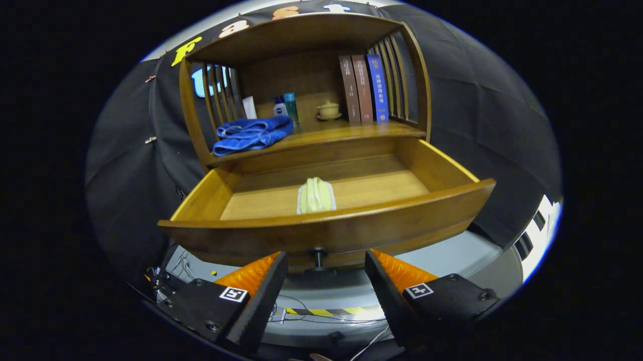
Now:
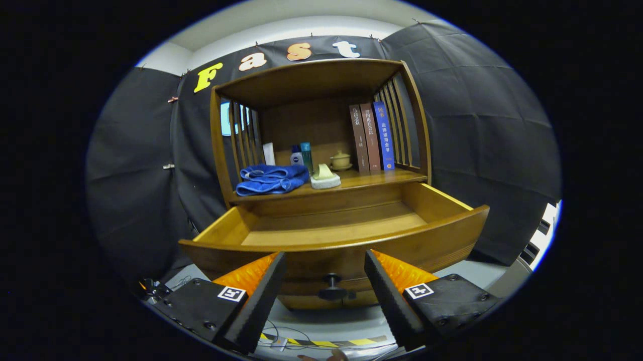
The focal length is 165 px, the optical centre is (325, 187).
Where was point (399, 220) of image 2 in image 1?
[392, 177]
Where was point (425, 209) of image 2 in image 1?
[421, 168]
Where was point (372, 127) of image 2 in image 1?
[365, 77]
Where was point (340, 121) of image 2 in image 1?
[329, 71]
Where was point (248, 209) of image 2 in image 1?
[229, 169]
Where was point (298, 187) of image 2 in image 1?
[280, 139]
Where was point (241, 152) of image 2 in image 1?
[217, 111]
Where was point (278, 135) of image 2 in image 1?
[259, 88]
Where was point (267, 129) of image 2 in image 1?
[247, 84]
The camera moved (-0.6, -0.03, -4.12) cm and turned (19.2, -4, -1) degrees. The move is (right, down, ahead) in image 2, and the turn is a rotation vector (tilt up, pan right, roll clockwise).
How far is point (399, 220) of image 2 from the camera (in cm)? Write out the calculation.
In image 1: (392, 177)
Lens distortion: too large to triangulate
Depth by eye ~ 39.2 cm
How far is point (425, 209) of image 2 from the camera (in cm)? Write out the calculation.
In image 1: (421, 168)
Lens distortion: too large to triangulate
Depth by eye ~ 35.1 cm
